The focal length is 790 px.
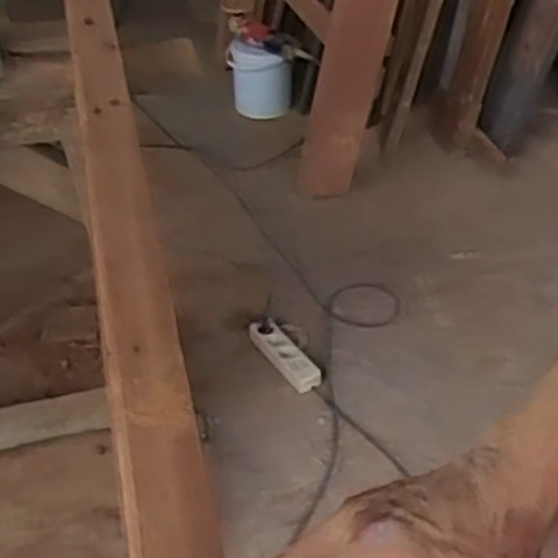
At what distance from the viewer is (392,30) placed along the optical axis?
1.95 meters

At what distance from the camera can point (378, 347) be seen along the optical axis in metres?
1.74

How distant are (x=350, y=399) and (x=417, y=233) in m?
0.56

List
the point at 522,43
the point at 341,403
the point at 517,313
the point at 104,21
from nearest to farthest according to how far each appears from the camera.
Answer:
1. the point at 104,21
2. the point at 341,403
3. the point at 517,313
4. the point at 522,43

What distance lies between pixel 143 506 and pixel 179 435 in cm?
5.7

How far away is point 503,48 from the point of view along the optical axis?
205.6cm

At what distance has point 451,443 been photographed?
4.978ft

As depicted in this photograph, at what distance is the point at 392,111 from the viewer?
2240 mm

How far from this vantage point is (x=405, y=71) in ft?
6.96

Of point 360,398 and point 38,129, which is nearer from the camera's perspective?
point 38,129

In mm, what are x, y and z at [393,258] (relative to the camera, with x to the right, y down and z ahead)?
(280, -47, 1938)

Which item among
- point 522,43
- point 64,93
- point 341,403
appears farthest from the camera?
point 522,43

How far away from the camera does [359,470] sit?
4.878ft

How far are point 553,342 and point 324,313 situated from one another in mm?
499

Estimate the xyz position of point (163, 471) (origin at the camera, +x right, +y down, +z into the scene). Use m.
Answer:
(-0.069, 0.115, 0.465)

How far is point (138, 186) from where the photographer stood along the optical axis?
0.70 m

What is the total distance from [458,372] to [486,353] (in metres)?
0.08

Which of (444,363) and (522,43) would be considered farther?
(522,43)

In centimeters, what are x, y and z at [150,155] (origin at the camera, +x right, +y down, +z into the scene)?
(-35.1, -33.5, 217.5)

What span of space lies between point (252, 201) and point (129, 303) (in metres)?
1.54

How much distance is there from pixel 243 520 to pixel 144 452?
1034 mm

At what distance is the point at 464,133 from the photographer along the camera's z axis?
217.6 cm

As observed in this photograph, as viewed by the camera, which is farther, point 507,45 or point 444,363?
point 507,45
